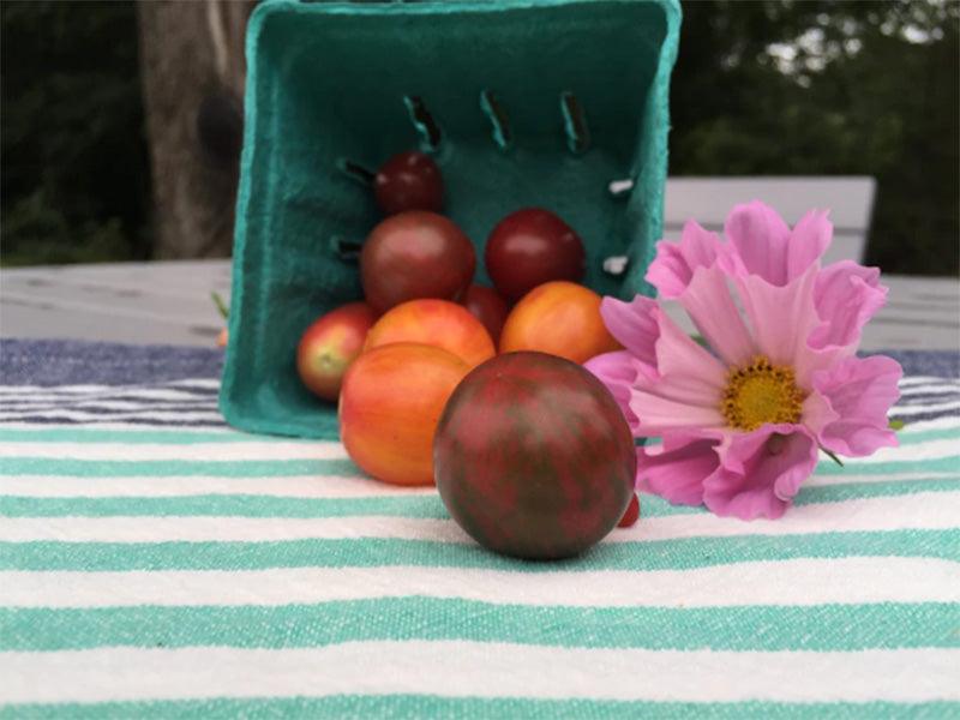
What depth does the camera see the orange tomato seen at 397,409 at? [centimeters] About 34.7 cm.
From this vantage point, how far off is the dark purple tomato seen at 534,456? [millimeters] About 294 mm from the camera.
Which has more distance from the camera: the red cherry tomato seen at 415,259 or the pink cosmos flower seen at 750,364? The red cherry tomato, I'd say.
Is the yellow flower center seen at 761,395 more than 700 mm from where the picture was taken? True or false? False.
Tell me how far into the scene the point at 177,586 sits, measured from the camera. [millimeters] 285 mm, roughly.
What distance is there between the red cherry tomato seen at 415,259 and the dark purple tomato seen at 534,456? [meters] Roughly 0.131 m.
